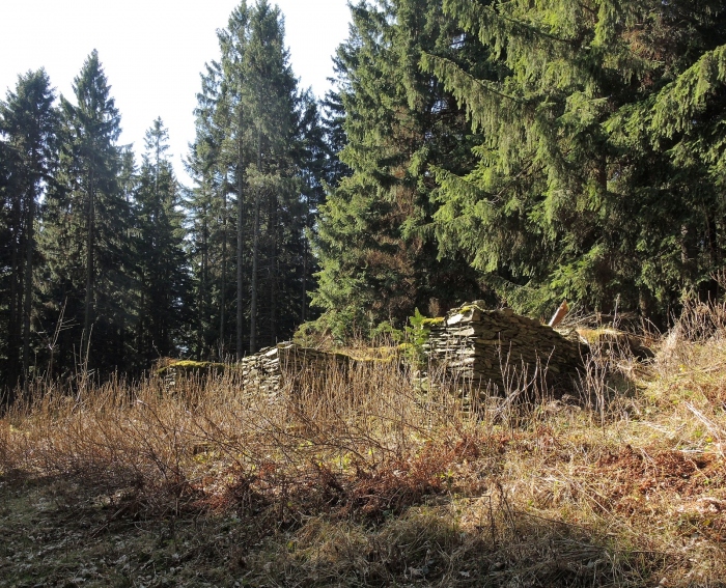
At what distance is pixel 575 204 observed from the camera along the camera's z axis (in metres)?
8.03

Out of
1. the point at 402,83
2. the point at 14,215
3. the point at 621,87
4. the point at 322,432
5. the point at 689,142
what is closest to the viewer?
the point at 322,432

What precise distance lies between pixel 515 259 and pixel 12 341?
18.6 metres

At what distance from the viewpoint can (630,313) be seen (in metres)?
8.23

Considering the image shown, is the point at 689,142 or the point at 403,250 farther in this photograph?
the point at 403,250

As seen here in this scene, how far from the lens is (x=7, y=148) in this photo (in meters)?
18.9

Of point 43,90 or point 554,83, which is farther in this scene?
point 43,90

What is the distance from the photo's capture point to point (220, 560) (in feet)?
11.9

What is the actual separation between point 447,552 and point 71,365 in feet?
73.7

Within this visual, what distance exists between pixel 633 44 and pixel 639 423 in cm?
647

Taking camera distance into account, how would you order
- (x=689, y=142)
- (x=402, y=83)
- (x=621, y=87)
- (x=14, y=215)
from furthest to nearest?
(x=14, y=215) → (x=402, y=83) → (x=621, y=87) → (x=689, y=142)

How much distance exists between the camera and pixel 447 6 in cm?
797

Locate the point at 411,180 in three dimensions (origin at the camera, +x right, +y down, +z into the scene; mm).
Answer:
(1302, -3053, 13008)

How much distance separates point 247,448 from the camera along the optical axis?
5.05 metres

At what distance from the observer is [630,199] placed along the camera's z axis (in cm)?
760

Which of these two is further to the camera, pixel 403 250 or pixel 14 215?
pixel 14 215

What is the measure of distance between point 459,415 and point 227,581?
9.03 feet

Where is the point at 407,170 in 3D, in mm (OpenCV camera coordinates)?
(1208, -3383, 13203)

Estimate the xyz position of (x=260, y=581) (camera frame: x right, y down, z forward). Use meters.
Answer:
(-0.69, 1.94, 3.25)

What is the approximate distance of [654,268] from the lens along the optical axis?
24.2 ft

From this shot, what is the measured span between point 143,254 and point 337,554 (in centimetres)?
2493

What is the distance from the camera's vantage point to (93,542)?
4.23 m

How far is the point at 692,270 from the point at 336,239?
8.72m
